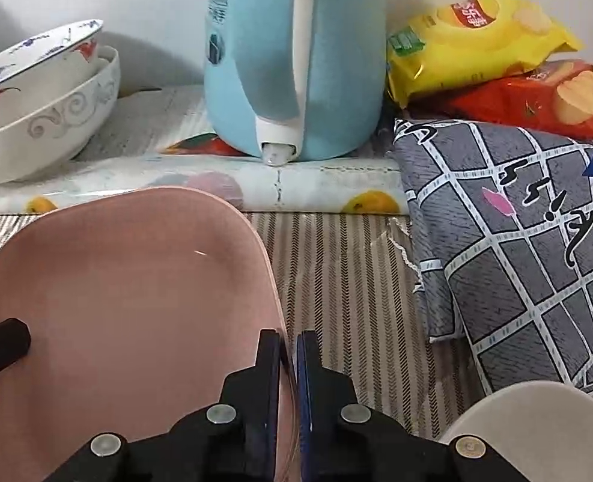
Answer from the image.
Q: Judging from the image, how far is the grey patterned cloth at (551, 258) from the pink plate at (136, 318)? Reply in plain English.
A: The Euclidean distance from the grey patterned cloth at (551, 258) to the pink plate at (136, 318) measures 9.0 inches.
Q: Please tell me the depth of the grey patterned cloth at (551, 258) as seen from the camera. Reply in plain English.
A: From the viewpoint of this photo, the grey patterned cloth at (551, 258) is 7.3 inches away.
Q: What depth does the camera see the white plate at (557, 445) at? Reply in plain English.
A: The photo places the white plate at (557, 445) at a depth of 4.9 inches.
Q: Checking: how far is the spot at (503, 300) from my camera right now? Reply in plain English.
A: Judging by eye, the spot at (503, 300) is 6.2 inches from the camera.
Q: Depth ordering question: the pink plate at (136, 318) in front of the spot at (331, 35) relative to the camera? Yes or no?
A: Yes
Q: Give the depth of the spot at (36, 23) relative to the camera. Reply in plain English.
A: In this image, the depth of the spot at (36, 23) is roughly 11.3 inches.
